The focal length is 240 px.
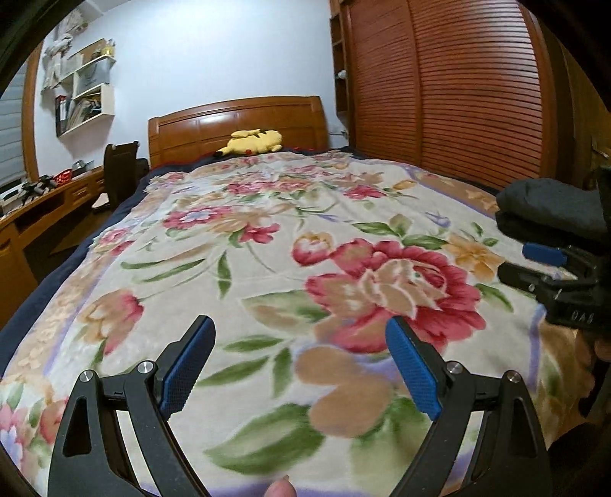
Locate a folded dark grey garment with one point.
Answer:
(550, 208)

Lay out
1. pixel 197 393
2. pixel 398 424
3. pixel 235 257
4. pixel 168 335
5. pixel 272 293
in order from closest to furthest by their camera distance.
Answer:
pixel 398 424 → pixel 197 393 → pixel 168 335 → pixel 272 293 → pixel 235 257

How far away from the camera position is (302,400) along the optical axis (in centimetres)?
17.5

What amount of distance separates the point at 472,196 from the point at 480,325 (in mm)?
520

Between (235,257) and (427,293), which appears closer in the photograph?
(427,293)

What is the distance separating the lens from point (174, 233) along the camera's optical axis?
0.515m

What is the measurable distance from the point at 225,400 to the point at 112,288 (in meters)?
0.322

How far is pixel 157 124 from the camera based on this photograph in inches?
52.03

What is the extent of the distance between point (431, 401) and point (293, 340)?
0.192 m

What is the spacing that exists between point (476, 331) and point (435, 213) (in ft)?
1.341

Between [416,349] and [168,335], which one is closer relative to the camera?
[416,349]

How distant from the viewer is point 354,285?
1.056 ft

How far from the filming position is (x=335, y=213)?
56.1 cm

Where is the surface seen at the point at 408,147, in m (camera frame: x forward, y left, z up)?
(1.033, -0.570, 0.568)

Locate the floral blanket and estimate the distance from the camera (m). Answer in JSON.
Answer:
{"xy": [267, 249], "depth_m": 0.425}

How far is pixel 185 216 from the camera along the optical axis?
24.13 inches

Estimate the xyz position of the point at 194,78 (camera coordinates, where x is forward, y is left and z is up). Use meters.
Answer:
(1.276, 0.791, 1.358)

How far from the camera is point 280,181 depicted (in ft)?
2.897

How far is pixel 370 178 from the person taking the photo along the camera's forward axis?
0.817 metres
